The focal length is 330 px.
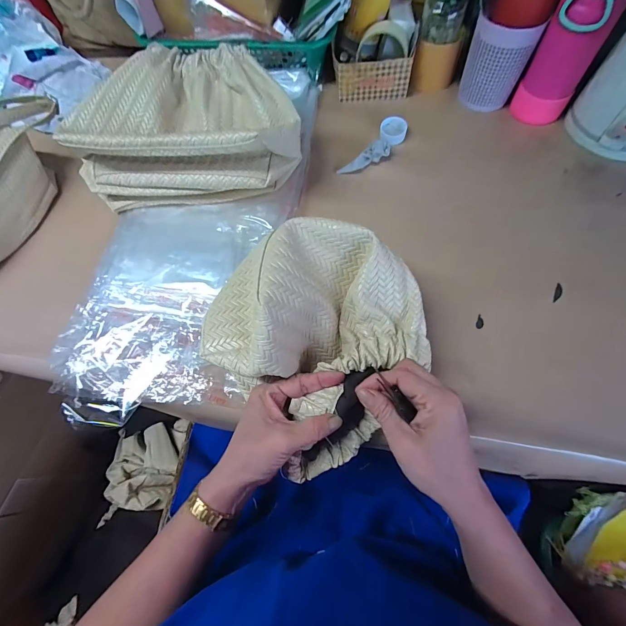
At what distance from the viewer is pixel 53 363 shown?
1.314 feet

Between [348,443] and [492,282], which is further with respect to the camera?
[492,282]

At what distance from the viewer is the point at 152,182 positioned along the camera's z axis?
0.46 meters

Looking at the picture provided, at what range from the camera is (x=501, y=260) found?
43.9 centimetres

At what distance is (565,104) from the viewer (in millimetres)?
516

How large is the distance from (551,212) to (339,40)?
46.8cm

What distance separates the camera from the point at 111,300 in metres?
0.44

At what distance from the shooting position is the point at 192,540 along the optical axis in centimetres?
28.1

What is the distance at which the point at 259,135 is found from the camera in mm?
387

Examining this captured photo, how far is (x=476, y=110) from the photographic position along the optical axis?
0.57 metres

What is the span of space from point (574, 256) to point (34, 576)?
1227 mm

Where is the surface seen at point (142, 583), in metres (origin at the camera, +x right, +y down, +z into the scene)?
(-0.144, 0.228, 0.276)

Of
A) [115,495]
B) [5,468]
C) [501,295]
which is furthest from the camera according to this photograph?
[115,495]

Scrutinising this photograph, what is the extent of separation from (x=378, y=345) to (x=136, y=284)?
0.33 meters

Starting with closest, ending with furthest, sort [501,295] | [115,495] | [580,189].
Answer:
[501,295] → [580,189] → [115,495]

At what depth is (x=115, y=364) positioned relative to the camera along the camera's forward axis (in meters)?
0.40

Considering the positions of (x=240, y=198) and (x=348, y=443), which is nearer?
(x=348, y=443)

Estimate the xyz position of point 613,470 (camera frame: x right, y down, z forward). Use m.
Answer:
(0.329, 0.173, 0.358)

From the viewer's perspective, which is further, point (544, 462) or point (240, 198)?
point (240, 198)

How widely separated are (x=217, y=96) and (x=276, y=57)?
0.16 m

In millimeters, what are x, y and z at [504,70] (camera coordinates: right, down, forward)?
(298, -379, 510)

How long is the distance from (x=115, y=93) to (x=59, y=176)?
0.21m

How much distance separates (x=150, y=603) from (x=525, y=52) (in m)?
0.80
